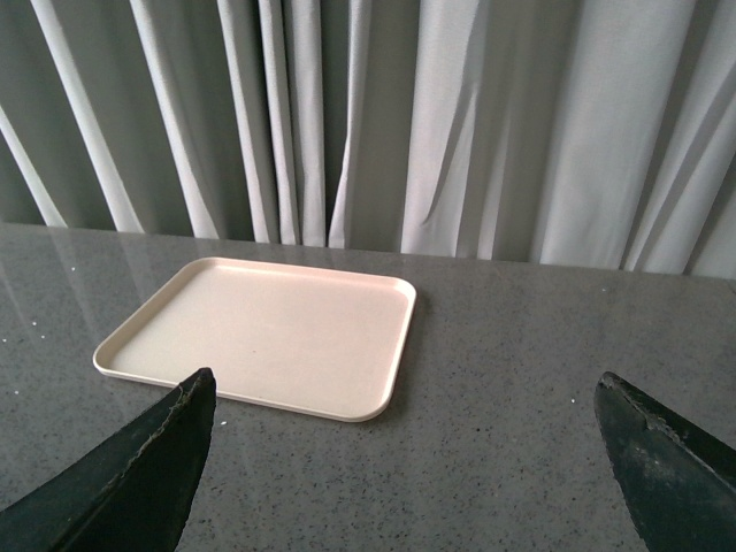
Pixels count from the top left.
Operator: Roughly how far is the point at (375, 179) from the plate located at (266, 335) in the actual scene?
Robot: 10.0 in
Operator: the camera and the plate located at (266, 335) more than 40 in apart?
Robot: no
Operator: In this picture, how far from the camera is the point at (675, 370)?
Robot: 17.4 in
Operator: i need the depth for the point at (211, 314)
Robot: 21.0 in
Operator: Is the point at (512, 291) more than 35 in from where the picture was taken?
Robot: no
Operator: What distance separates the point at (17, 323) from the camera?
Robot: 20.5 in
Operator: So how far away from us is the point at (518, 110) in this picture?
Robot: 20.4 in
